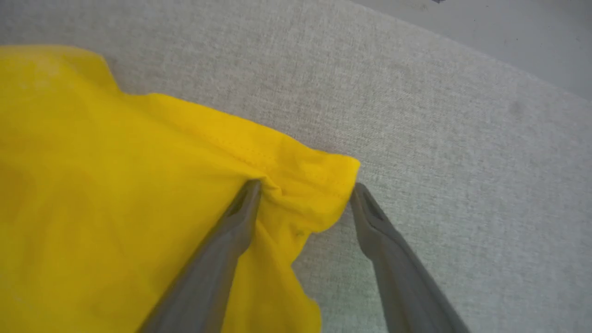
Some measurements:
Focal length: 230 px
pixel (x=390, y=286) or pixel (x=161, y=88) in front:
pixel (x=390, y=286)
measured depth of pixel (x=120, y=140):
9.5 centimetres
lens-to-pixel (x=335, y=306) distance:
10.1 centimetres
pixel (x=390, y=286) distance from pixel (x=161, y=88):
12.4 centimetres
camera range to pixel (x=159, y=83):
10.7 centimetres
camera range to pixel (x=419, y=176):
11.7 centimetres
